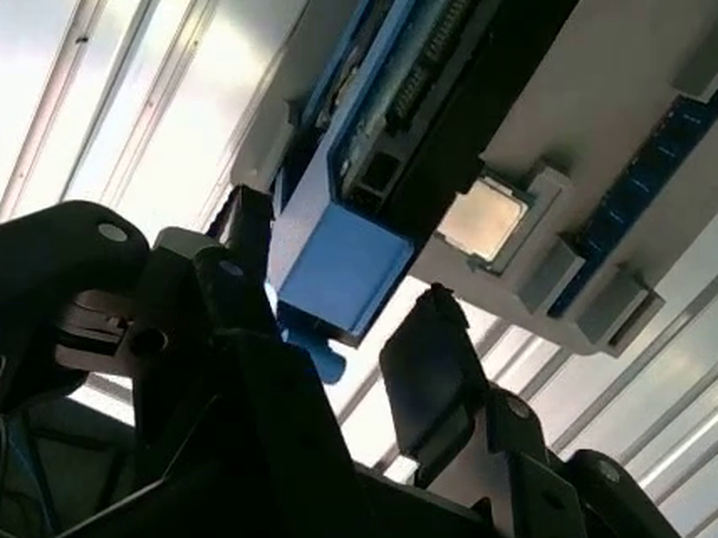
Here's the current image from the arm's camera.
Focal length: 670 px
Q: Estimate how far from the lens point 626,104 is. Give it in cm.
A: 29.7 cm
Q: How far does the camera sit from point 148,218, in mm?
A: 308 mm
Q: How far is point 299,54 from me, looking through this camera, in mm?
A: 277 mm
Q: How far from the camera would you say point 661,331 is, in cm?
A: 35.8 cm
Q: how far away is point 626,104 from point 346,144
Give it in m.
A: 0.181 m
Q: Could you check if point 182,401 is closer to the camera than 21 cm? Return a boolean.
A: true
